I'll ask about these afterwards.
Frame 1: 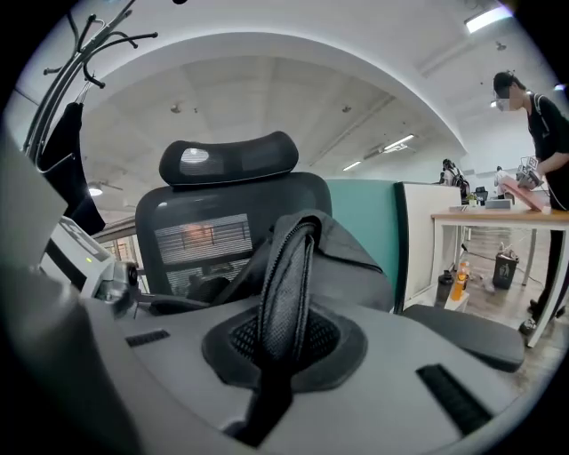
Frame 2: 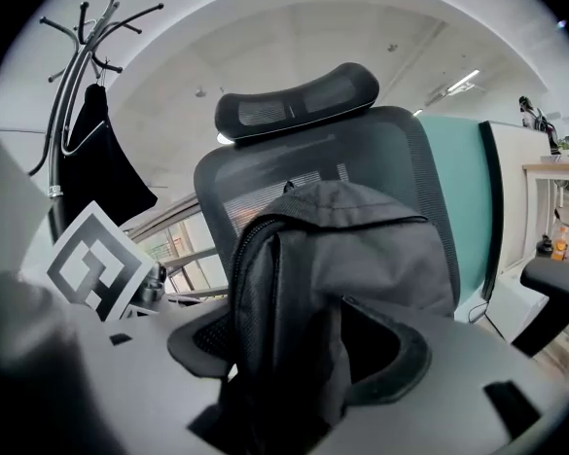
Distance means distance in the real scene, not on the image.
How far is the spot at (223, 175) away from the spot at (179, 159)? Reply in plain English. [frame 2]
~4.56m
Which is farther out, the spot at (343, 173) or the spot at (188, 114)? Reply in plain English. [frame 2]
The spot at (188, 114).
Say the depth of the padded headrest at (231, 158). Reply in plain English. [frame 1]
Depth: 0.32m.
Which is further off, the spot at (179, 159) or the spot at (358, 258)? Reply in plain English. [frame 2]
the spot at (179, 159)
